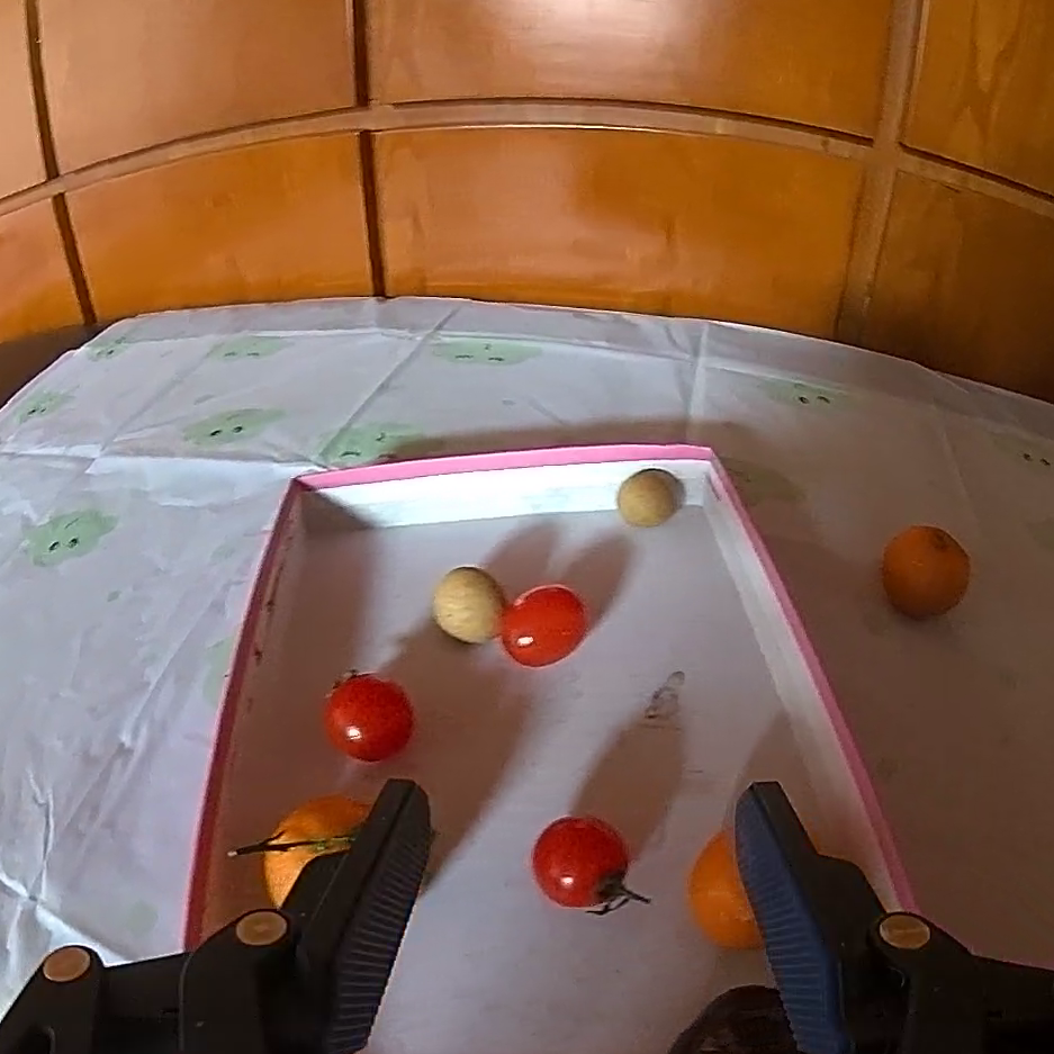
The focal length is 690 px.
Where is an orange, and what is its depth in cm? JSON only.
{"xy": [925, 570], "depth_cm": 25.5}
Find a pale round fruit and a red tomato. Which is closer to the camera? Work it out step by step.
Pale round fruit: pixel (469, 601), depth ≈ 23.7 cm
Red tomato: pixel (369, 718), depth ≈ 20.3 cm
Compare the depths: 20.3 < 23.7
Answer: red tomato
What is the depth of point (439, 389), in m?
0.385
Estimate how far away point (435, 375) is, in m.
0.399
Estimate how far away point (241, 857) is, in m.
0.183
